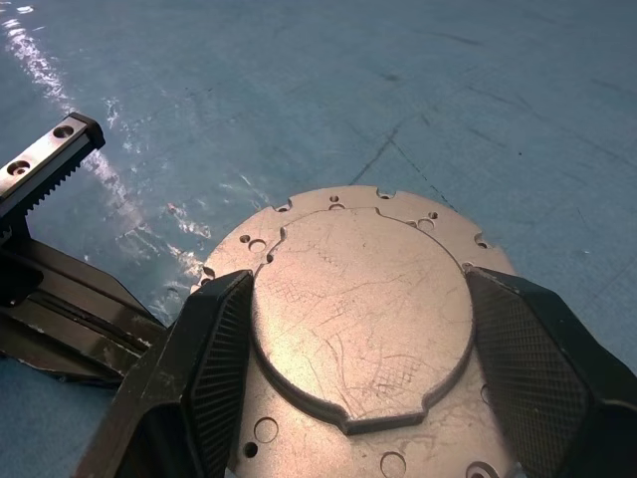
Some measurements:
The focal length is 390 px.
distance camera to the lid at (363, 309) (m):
0.097
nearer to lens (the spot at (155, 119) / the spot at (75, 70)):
spot at (155, 119)
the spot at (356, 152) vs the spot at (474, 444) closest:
spot at (474, 444)
